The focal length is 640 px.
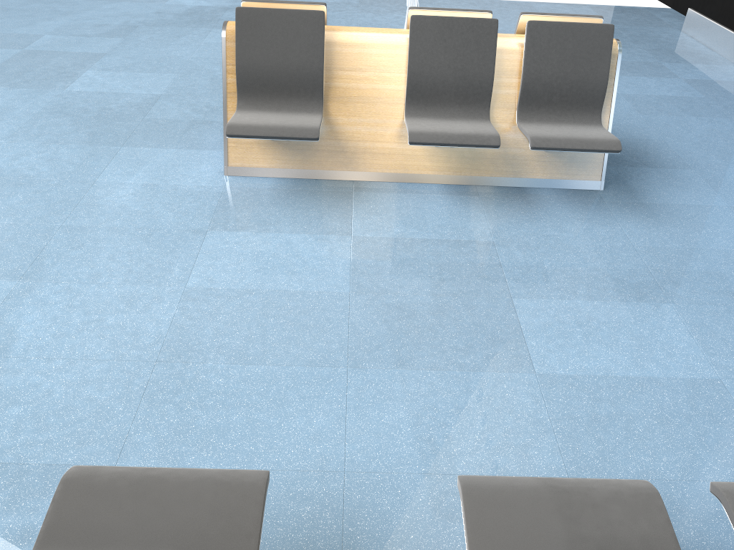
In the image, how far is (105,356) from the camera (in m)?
2.46

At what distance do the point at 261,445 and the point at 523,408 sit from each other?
3.13 feet

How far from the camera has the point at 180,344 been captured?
254cm

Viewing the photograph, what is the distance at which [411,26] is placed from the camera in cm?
353

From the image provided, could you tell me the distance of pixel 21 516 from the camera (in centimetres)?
189

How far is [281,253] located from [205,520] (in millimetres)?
1792

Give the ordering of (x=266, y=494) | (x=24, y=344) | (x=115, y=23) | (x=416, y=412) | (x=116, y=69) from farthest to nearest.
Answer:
(x=115, y=23) → (x=116, y=69) → (x=24, y=344) → (x=416, y=412) → (x=266, y=494)

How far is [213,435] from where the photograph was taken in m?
2.17

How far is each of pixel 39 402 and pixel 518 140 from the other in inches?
112

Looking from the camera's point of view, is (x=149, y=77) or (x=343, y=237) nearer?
(x=343, y=237)

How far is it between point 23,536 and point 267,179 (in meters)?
2.37

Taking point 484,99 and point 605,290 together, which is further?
point 484,99

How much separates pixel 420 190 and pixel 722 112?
2.98 meters

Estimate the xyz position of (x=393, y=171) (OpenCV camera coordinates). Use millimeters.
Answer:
(160, -618, 3793)

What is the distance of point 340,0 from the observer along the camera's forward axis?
7817 millimetres

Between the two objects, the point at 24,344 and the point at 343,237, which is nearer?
the point at 24,344

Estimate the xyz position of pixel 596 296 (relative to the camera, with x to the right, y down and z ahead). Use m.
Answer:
(1.06, 0.10, 2.94)

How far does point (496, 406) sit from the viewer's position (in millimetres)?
2339

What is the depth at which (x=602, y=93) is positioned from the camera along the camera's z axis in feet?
11.9

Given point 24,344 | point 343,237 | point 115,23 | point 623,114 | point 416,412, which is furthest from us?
point 115,23

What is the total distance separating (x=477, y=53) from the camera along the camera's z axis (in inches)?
140

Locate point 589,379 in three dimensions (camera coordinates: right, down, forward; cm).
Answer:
(87, 41, 248)

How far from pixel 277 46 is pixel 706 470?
2.89m
